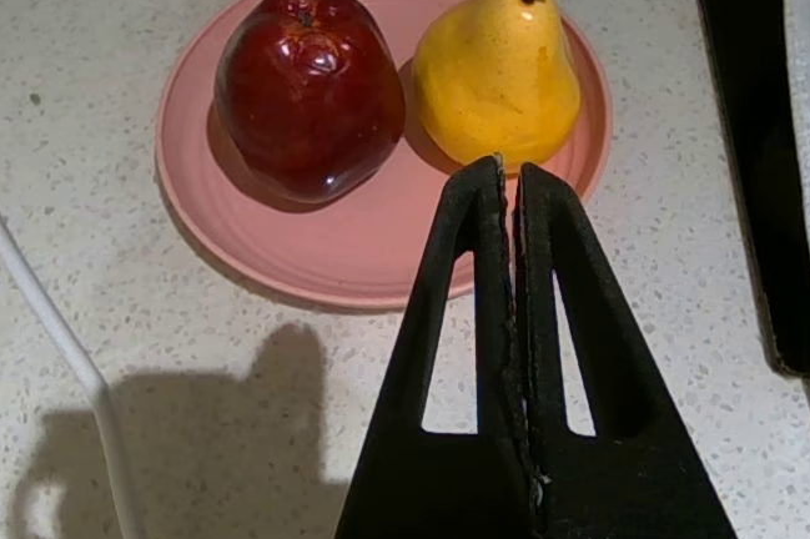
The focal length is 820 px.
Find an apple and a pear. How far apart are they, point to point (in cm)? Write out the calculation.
Apple: at (310, 105), depth ≈ 30.4 cm
Pear: at (493, 70), depth ≈ 31.7 cm
Gap in the image plane ≈ 7.1 cm
Depth gap = 31.7 − 30.4 = 1.3 cm
Straight-line distance = √(gap in the image plane² + depth gap²) = √(7.1² + 1.3²) = 7.2 cm
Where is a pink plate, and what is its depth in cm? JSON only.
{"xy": [332, 255], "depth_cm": 35.0}
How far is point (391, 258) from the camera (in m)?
0.35
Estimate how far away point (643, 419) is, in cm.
9.3
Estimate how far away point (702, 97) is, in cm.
40.8
